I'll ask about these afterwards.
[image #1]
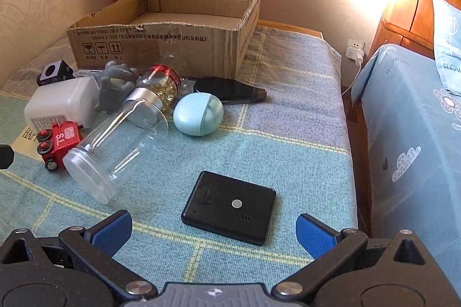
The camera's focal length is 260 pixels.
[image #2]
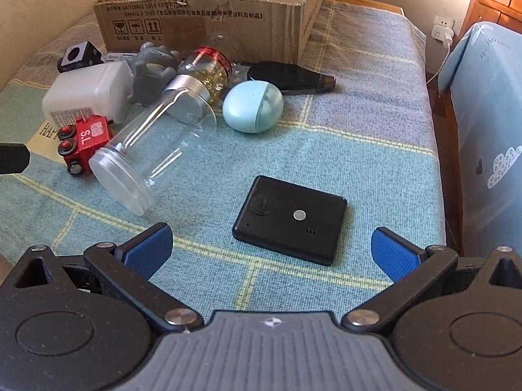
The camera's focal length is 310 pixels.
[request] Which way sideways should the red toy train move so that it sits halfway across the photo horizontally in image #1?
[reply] Right.
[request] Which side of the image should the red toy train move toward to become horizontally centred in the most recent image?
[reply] Right.
